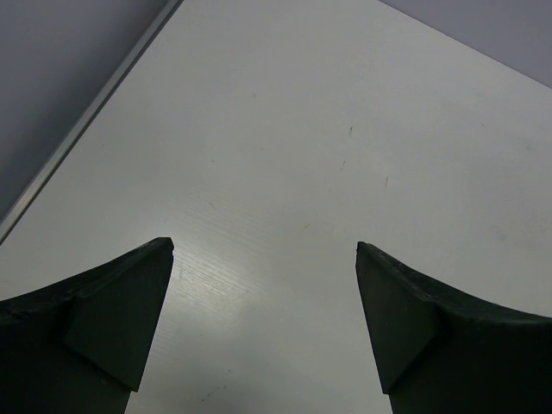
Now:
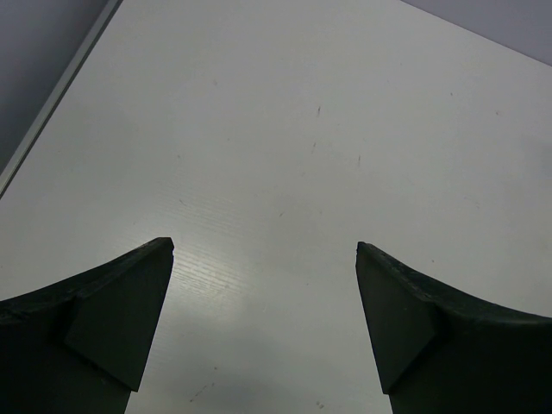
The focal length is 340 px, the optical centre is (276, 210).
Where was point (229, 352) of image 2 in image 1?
[244, 356]
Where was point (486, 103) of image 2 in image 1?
[516, 136]
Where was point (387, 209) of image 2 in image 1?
[411, 231]
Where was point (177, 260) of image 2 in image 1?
[202, 261]
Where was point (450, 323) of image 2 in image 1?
on the gripper
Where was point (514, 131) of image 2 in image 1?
[544, 166]
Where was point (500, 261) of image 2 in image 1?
[523, 295]
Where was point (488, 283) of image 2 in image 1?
hidden
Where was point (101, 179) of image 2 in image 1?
[137, 176]
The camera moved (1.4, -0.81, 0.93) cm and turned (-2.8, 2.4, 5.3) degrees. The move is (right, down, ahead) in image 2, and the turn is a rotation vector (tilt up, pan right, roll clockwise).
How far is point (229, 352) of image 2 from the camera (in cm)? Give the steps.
In image 1: (244, 356)
Lens distortion: small
Without the rotation = (244, 356) rotated by (2.8, -2.4, -5.3) degrees = (243, 340)
Shift in x = 243 − 229 = 14 px
Pixels from centre = 243 − 276 = -33 px
Depth = (focal length × move right − pixels from centre × move ahead) ÷ shift = (340 × 1.4 − (-33) × 0.93) ÷ 14 = (476 − (-30.69)) ÷ 14 = 506.69 ÷ 14 = 36.2 cm
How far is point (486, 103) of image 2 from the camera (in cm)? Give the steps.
In image 1: (516, 136)
Lens distortion: small
Without the rotation = (516, 136) rotated by (2.8, -2.4, -5.3) degrees = (490, 100)
Shift in x = 490 − 486 = 4 px, too small to triangulate
Estimated depth ≈ 52.6 cm
